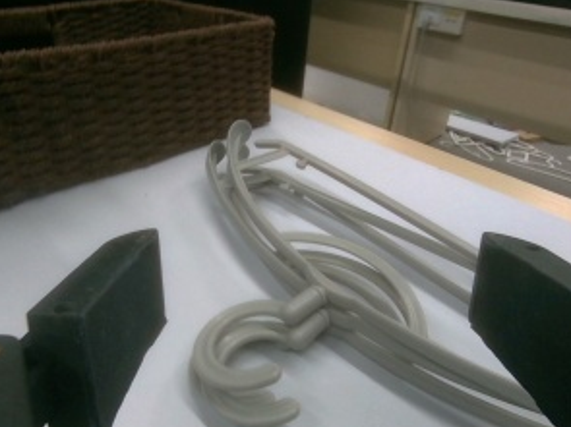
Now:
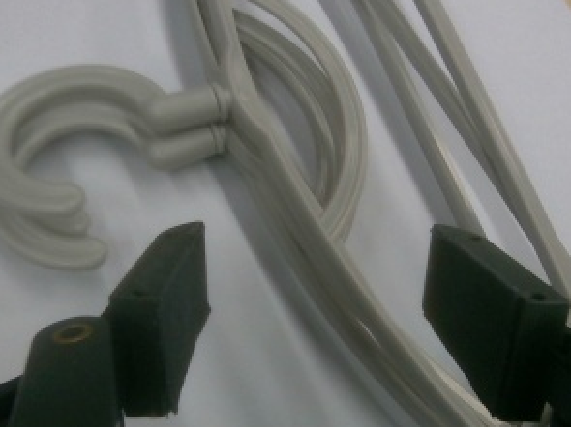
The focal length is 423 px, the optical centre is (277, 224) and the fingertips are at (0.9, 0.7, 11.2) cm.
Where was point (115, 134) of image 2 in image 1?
[262, 339]
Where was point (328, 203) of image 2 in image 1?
[408, 319]
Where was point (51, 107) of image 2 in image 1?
[224, 335]
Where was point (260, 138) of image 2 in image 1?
[351, 302]
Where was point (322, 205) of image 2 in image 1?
[405, 321]
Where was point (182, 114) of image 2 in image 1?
[304, 307]
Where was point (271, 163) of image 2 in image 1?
[364, 312]
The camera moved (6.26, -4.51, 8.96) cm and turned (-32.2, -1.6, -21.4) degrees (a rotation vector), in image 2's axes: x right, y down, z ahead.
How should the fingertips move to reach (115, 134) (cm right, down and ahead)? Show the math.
Match in image 1: (262, 339)
Lens distortion: small
With the camera's turn undone = (262, 339) rotated by (32.2, 1.6, 21.4) degrees = (278, 89)
Parallax in x = 278 - 115 = 163 px
Pixels from centre = 278 - 277 = 1 px
Depth = (focal length · move right - pixels from centre · move ahead) / parallax = (423 · 6.26 - 1 · 8.96) / 163 = (2647.98 - 8.96) / 163 = 2639.02 / 163 = 16.2 cm
Right of the camera = (x - centre x) · depth / focal length = (115 - 277) · 16.2 / 423 = -6.2 cm
Down from the camera = (y - centre y) · depth / focal length = (134 - 224) · 16.2 / 423 = -3.4 cm
Offset = (right, down, depth) - fingertips = (-6.2, -3.4, 16.2) - (0.9, 0.7, 11.2) = (-7.1, -4.1, 5.0) cm
Between the fingers? no
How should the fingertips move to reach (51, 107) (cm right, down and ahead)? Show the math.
Match in image 1: (224, 335)
Lens distortion: small
With the camera's turn undone = (224, 335) rotated by (32.2, 1.6, 21.4) degrees = (243, 70)
Parallax in x = 243 - 51 = 192 px
Pixels from centre = 243 - 277 = -34 px
Depth = (focal length · move right - pixels from centre · move ahead) / parallax = (423 · 6.26 - (-34) · 8.96) / 192 = (2647.98 - (-304.64)) / 192 = 2952.62 / 192 = 15.4 cm
Right of the camera = (x - centre x) · depth / focal length = (51 - 277) · 15.4 / 423 = -8.2 cm
Down from the camera = (y - centre y) · depth / focal length = (107 - 224) · 15.4 / 423 = -4.3 cm
Offset = (right, down, depth) - fingertips = (-8.2, -4.3, 15.4) - (0.9, 0.7, 11.2) = (-9.1, -5.0, 4.2) cm
Between the fingers? no
